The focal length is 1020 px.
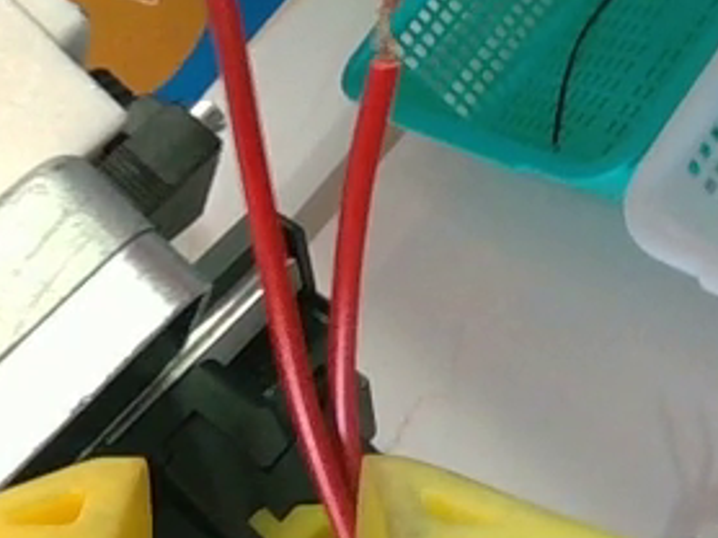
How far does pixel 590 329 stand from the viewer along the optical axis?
1.996 ft

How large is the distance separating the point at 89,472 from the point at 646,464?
49.7 centimetres

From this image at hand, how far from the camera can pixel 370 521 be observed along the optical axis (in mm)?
88

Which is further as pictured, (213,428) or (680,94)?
(680,94)

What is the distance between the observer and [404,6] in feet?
2.355

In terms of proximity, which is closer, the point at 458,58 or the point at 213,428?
the point at 213,428

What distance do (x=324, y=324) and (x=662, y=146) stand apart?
348 millimetres

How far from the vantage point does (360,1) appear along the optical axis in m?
0.807

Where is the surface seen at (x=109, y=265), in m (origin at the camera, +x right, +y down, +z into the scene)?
(-0.026, 0.000, 0.106)

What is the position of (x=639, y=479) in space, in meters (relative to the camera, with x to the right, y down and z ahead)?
(0.139, 0.104, 0.546)

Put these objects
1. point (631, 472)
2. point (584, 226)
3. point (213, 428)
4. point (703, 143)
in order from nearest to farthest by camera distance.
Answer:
point (213, 428) → point (703, 143) → point (631, 472) → point (584, 226)

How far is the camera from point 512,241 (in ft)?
2.229

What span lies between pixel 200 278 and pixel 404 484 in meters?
0.036

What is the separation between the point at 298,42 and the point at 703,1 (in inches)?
11.66

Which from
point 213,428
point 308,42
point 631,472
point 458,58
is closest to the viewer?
point 213,428

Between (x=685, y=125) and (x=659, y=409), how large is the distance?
151 mm

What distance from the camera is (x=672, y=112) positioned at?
1.682 ft

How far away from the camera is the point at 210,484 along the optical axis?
0.156 metres

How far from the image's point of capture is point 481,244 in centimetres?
69.4

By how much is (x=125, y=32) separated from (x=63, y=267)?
25.61 inches

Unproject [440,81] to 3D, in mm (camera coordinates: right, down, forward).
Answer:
(58, -137, 741)

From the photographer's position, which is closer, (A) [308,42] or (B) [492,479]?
(B) [492,479]

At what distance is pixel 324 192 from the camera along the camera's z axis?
0.848 m
